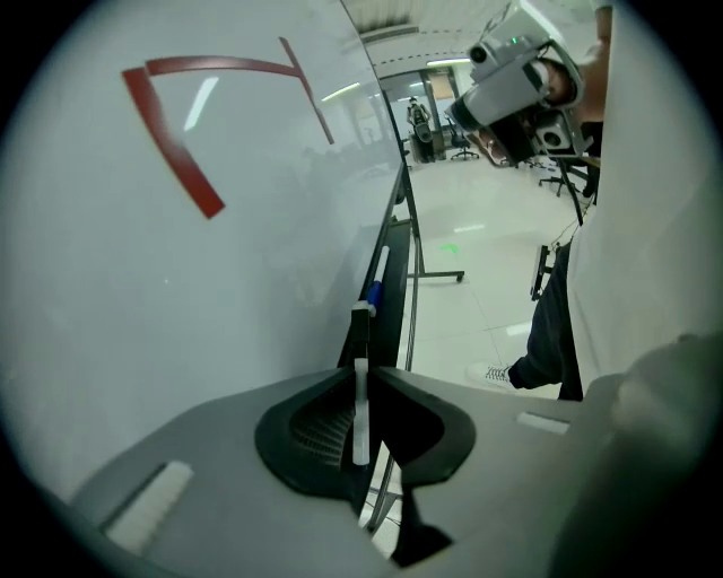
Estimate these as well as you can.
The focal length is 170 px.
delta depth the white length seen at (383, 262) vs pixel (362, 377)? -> 0.106 m behind.
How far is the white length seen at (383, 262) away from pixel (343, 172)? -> ~0.114 m
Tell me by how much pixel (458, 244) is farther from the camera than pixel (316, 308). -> 1.228 m more distance.
